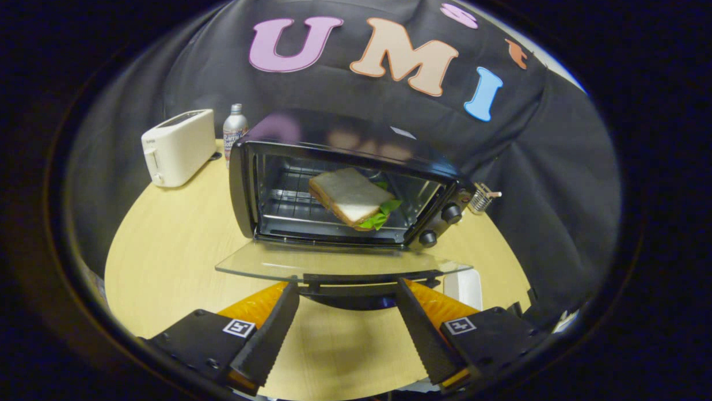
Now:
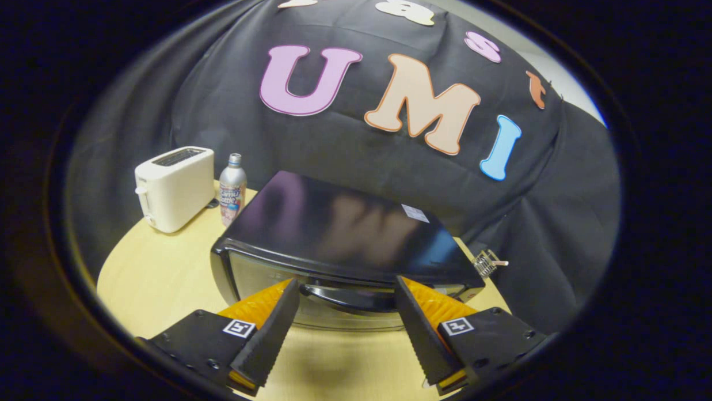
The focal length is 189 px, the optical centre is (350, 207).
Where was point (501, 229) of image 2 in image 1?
[494, 169]
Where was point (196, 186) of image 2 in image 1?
[200, 139]
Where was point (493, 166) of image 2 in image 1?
[477, 108]
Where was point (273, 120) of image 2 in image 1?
[264, 79]
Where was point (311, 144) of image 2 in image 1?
[302, 94]
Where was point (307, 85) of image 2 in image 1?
[293, 47]
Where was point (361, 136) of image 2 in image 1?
[349, 82]
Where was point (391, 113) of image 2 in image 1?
[374, 62]
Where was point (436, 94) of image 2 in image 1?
[414, 48]
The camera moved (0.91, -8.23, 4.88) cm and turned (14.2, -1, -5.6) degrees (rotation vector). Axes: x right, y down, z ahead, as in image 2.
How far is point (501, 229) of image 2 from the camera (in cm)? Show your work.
In image 1: (494, 169)
Lens distortion: too large to triangulate
Depth by eye ~ 83.7 cm
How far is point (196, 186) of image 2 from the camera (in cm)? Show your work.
In image 1: (200, 139)
Lens distortion: too large to triangulate
Depth by eye ~ 33.3 cm
